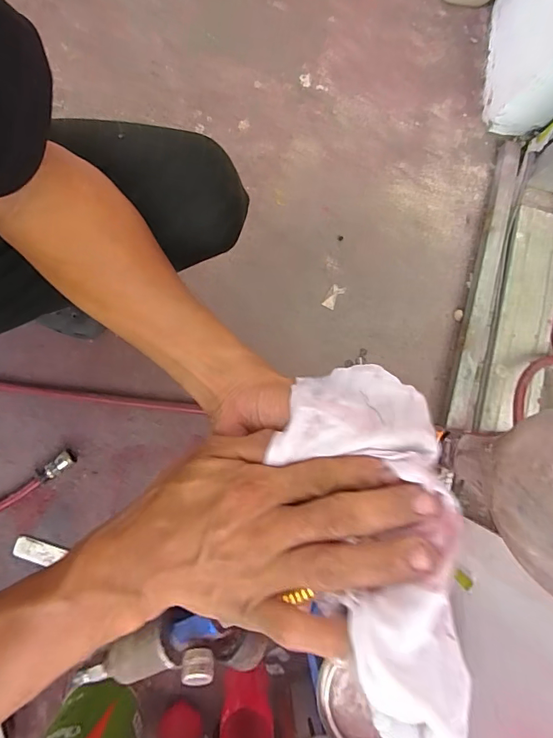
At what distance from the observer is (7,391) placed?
2.027ft

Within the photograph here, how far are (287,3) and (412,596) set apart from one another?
2.968 ft

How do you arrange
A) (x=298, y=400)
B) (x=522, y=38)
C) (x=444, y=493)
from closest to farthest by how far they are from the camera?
(x=444, y=493)
(x=298, y=400)
(x=522, y=38)

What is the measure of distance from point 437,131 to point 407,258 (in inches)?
9.61

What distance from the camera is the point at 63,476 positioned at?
0.62 meters

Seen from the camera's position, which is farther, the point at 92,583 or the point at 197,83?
the point at 197,83

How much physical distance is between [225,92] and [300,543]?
71.5 cm

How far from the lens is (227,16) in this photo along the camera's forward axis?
0.67 meters

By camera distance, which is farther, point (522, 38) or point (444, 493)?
point (522, 38)

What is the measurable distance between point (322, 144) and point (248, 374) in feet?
1.77

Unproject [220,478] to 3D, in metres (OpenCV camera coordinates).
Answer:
(-0.035, 0.060, 0.273)

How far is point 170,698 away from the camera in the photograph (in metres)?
0.64

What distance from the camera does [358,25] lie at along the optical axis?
684mm

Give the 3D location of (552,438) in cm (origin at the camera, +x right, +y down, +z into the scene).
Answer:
(12.1, 2.6, 21.0)

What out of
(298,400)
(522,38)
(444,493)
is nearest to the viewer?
(444,493)

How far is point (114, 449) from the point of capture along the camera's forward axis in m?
0.63

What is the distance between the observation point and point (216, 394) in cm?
31.8

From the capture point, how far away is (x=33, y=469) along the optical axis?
616 mm

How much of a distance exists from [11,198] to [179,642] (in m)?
0.32

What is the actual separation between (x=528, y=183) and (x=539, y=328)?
23.7 cm

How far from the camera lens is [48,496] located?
24.52 inches

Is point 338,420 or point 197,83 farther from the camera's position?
point 197,83

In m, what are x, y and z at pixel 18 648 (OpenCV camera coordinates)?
(-0.141, 0.145, 0.256)
